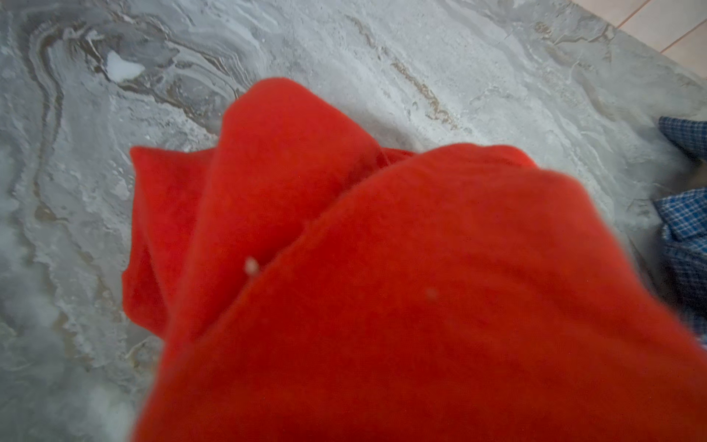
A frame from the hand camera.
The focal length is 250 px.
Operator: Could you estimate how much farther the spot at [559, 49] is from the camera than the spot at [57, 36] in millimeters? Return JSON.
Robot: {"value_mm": 109}
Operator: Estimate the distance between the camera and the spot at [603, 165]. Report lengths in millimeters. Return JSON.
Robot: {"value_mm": 227}
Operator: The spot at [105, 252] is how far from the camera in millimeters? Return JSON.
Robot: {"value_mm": 126}
